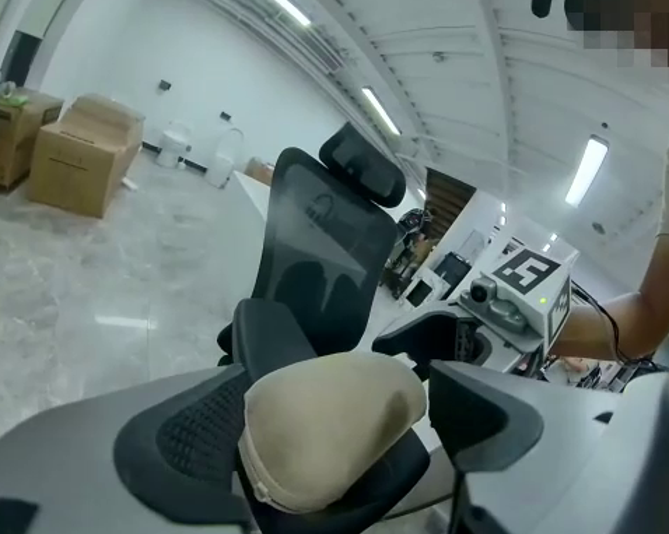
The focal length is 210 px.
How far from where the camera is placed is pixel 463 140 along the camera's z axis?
2.821 metres

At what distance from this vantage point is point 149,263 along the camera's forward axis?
3.464ft

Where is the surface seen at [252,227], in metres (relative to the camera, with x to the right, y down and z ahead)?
(-0.489, -0.237, 1.207)

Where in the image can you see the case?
(332,427)

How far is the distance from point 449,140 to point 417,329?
4139mm

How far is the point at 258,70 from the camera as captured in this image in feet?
8.685

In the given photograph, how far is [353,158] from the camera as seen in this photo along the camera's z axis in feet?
2.045

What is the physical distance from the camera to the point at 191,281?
1.202m

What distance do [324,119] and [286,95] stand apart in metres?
0.899

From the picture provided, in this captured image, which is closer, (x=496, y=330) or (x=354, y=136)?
(x=496, y=330)

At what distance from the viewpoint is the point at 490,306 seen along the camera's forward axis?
0.182 m

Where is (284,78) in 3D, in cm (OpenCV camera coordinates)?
(-89.5, -331.1, 292.8)

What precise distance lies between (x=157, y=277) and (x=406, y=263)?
12.608 feet

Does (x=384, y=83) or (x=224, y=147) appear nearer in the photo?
(x=384, y=83)

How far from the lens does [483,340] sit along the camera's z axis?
0.543 ft

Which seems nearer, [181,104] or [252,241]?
[252,241]

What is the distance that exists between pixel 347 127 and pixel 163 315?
3.798 ft

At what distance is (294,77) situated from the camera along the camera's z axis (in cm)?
298.0
